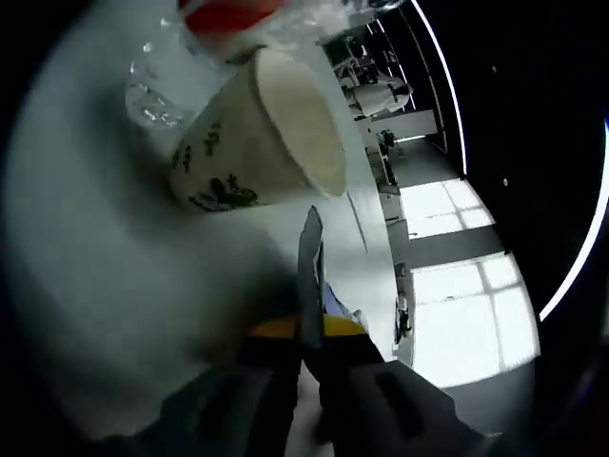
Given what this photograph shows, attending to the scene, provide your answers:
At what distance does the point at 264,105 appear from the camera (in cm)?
4.5

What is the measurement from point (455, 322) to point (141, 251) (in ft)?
9.263

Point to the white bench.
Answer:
(105, 286)

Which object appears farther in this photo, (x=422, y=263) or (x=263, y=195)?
(x=422, y=263)

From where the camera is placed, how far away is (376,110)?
87.65 inches

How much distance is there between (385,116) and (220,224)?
596.7 cm

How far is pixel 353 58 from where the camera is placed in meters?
1.727

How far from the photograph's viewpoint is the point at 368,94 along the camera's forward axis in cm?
205.3

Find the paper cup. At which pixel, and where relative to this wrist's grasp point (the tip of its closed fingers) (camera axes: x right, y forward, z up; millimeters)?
[254,137], offset (-13, -72, 76)

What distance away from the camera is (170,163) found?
0.083m

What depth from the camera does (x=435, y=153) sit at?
4931 mm

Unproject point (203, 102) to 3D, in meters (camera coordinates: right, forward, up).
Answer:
(-0.080, 0.113, 0.093)

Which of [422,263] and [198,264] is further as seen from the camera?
[422,263]

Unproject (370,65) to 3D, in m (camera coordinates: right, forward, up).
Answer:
(0.925, 2.213, 2.468)

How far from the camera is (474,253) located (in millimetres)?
2295

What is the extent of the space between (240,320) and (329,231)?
199 mm

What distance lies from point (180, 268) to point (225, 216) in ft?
0.159

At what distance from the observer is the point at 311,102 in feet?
0.271

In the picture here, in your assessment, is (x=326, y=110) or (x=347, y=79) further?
(x=347, y=79)

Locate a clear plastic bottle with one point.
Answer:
[195,42]
